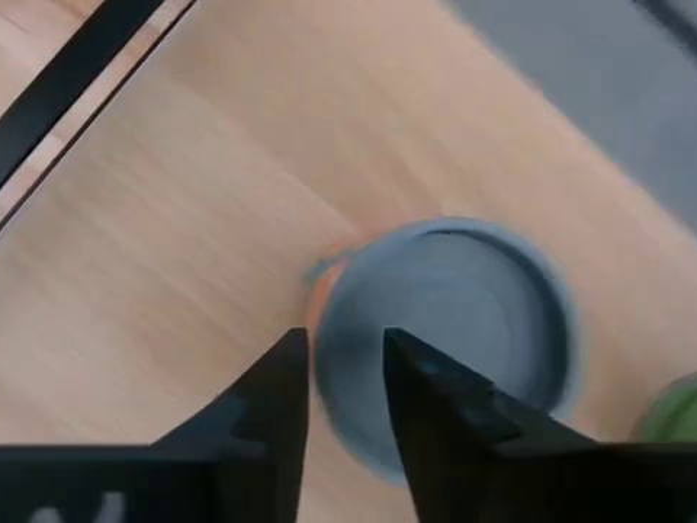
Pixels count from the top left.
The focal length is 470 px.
(1) what depth is pixel (472, 150) at
[centimetres] Return JSON.
Solution: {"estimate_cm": 17.5}
(2) Looking at this photo, what's the depth of pixel (622, 44) (centimetres)? Return JSON.
Solution: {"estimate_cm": 118.9}
(3) Estimate the distance between the camera and pixel (558, 61). [centimetres] Return JSON.
Solution: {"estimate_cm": 115.4}
(4) Distance of pixel (657, 131) from the lens (centimetres)? Return JSON.
Solution: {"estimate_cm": 121.3}
(5) i need the depth for pixel (673, 87)
[centimetres] Return JSON.
Solution: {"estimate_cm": 121.6}
(6) How far apart are pixel (673, 87) and pixel (622, 44) in real space, point to point (centimetres)? Return JSON.
Solution: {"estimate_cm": 16.8}
(7) Estimate the distance that separates pixel (558, 61) and pixel (619, 400). [centimetres] Return JSON.
Solution: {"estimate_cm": 116.4}
